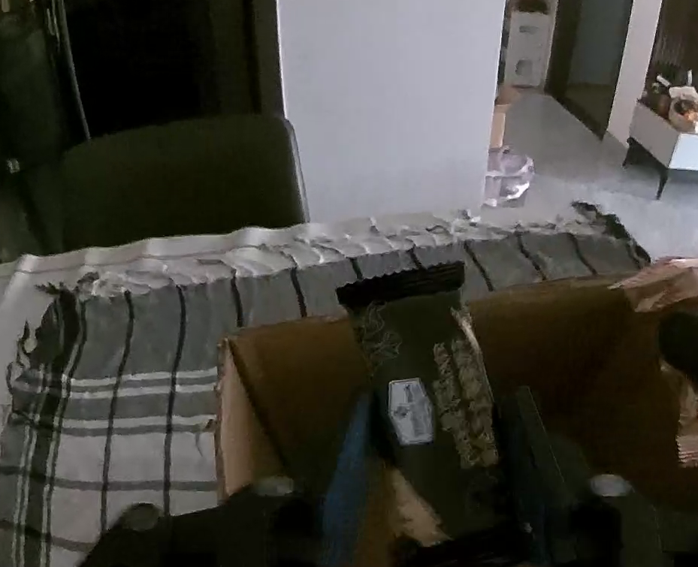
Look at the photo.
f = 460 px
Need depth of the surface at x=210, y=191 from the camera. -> 563 millimetres
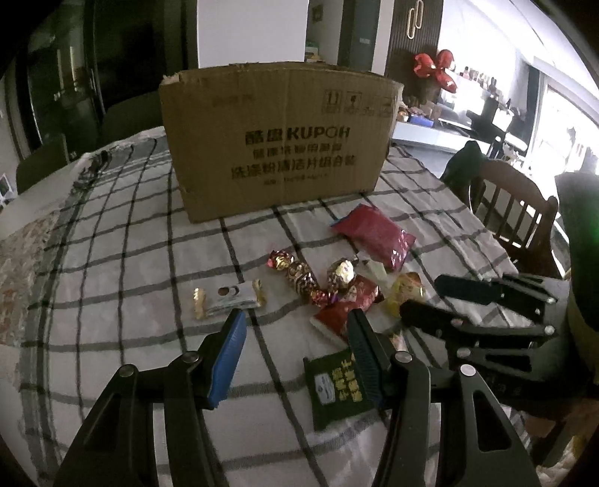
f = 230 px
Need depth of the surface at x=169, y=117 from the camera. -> 134 millimetres
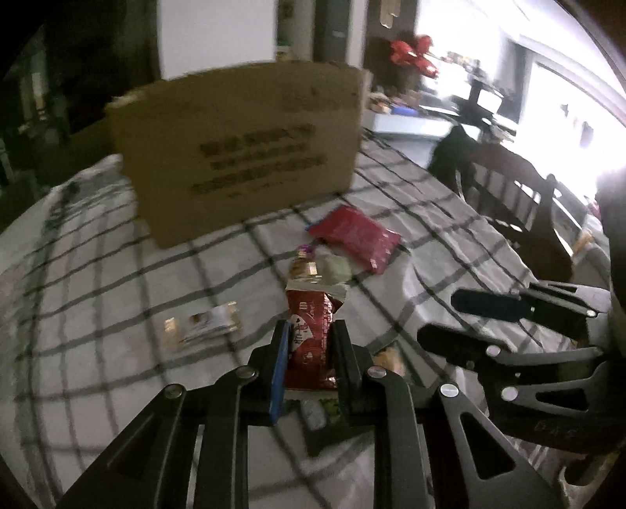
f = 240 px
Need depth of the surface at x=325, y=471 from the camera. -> 104 millimetres
